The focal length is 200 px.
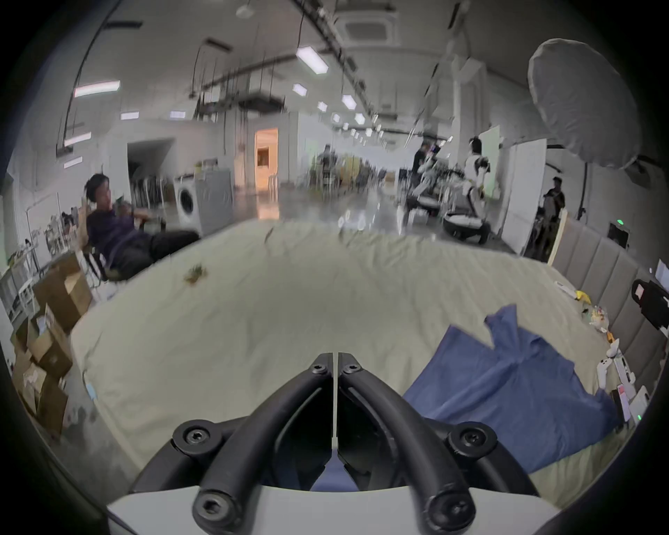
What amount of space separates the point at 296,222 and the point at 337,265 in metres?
0.54

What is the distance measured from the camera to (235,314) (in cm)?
39.5

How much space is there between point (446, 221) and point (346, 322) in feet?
9.39

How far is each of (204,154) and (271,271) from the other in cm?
755.9

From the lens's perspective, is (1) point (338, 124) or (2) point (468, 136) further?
(1) point (338, 124)

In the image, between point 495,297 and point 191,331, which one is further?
point 495,297

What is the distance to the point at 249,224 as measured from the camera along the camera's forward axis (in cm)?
101.3

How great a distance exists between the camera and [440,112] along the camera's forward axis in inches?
190.20

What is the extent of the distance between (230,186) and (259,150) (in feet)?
17.24

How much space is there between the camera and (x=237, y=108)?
5025mm

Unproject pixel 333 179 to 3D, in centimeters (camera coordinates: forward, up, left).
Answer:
(528.1, 254.2, 2.4)

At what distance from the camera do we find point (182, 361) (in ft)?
0.87

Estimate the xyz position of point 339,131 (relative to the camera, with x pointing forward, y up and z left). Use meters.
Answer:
(6.020, 4.908, -0.156)

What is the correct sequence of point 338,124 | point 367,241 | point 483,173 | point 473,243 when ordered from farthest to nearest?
point 338,124 > point 473,243 > point 483,173 > point 367,241

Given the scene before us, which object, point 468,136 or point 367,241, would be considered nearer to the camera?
point 367,241

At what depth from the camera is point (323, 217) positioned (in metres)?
3.31

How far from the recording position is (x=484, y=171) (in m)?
1.96

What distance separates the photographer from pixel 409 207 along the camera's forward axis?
12.002 ft

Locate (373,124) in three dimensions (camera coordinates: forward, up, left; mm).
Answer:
(5830, 5153, -1378)

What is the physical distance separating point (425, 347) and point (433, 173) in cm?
383.1

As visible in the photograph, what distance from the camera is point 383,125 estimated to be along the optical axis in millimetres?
5847

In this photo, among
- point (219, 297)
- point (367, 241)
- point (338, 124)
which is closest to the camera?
point (219, 297)

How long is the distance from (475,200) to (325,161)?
4.46 meters
